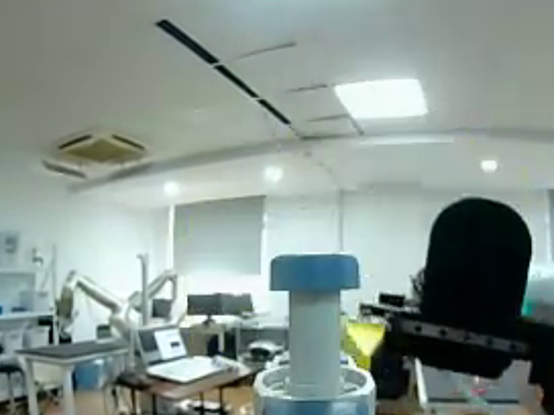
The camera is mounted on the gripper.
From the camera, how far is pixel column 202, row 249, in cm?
619.3 centimetres
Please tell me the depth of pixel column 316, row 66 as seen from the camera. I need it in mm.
2775 millimetres
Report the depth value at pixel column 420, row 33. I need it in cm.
227.6 centimetres
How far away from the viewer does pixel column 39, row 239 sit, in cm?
468.4 centimetres
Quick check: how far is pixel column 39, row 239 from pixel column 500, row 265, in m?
5.364 metres
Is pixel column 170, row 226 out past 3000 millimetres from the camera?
yes
